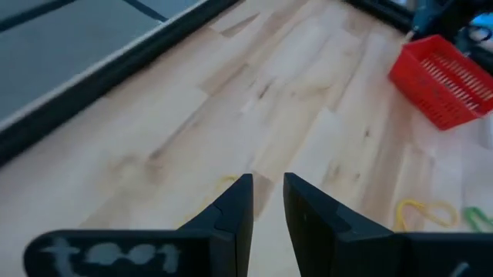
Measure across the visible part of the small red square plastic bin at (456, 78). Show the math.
True size ≈ 14.9 cm
Opposite edges: (404, 45), (479, 116)
Apparent size = √((479 - 404)² + (116 - 45)²) = 103 px
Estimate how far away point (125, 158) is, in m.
0.261
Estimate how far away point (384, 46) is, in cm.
48.1
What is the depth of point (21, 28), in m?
1.372
